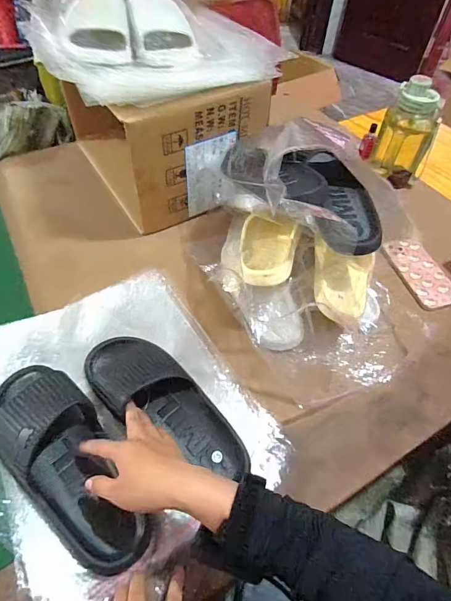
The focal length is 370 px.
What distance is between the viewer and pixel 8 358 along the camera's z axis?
0.523 meters

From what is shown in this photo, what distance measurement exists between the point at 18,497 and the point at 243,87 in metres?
0.663

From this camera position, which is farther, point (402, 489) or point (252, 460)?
point (402, 489)

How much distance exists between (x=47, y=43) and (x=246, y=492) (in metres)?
0.746

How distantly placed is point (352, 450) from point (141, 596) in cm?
30.1

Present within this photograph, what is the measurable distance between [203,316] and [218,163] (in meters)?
0.293

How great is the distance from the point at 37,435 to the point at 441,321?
0.629 meters

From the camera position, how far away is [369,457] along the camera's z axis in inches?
19.58

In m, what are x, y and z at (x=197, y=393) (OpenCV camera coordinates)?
(-0.040, 0.129, 0.511)

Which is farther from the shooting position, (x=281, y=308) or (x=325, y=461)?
(x=281, y=308)

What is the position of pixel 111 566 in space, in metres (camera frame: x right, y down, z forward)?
(-0.122, 0.284, 0.400)

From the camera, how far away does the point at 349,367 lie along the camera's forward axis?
569mm

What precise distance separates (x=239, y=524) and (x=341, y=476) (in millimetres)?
218

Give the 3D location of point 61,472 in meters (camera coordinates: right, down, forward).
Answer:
(-0.196, 0.204, 0.442)

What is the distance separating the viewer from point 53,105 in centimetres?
96.1

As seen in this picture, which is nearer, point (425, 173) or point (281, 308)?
point (281, 308)

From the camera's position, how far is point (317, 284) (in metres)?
0.551

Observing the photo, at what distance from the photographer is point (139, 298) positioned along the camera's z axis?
61.5 cm

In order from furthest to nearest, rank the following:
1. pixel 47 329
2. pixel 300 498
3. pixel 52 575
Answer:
pixel 47 329 > pixel 300 498 > pixel 52 575

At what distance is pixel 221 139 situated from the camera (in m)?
0.651

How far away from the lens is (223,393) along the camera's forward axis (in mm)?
527

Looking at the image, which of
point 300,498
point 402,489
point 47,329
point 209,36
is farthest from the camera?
point 402,489

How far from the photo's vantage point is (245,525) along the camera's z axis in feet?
1.058
